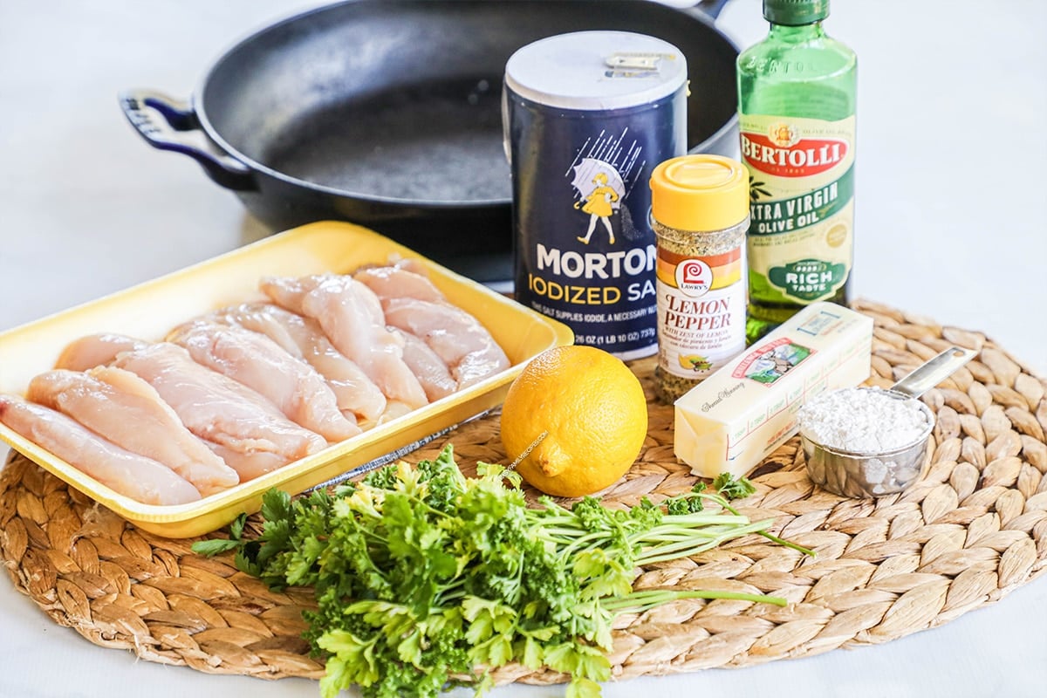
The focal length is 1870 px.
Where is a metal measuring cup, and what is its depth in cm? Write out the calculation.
Location: (890, 461)
Edges: (829, 491), (975, 352)
Size in pixels = sqrt((975 - 829)^2 + (491 - 352)^2) = 202 px
Actual size ≈ 8.3 cm
Depth = focal length * actual size / size in pixels = 1870 * 8.3 / 202 = 76.8 cm
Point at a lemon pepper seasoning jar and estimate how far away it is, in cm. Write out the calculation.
Location: (698, 268)
Edges: (686, 392), (705, 155)
Size in pixels = sqrt((705 - 686)^2 + (392 - 155)^2) = 238 px
Actual size ≈ 10.1 cm
Depth = focal length * actual size / size in pixels = 1870 * 10.1 / 238 = 79.4 cm
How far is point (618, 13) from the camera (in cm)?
105.2
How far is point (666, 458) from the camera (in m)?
0.811
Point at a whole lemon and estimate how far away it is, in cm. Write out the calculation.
Location: (574, 420)
Edges: (544, 492), (602, 350)
Size in pixels = sqrt((602 - 544)^2 + (492 - 350)^2) = 153 px
Actual size ≈ 6.2 cm
Depth = focal length * actual size / size in pixels = 1870 * 6.2 / 153 = 75.8 cm
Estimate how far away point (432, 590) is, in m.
0.669
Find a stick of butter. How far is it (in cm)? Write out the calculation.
Location: (769, 388)
Edges: (681, 460), (864, 315)
Size in pixels = sqrt((864 - 681)^2 + (460 - 315)^2) = 233 px
Actual size ≈ 9.9 cm
Depth = focal length * actual size / size in pixels = 1870 * 9.9 / 233 = 79.5 cm
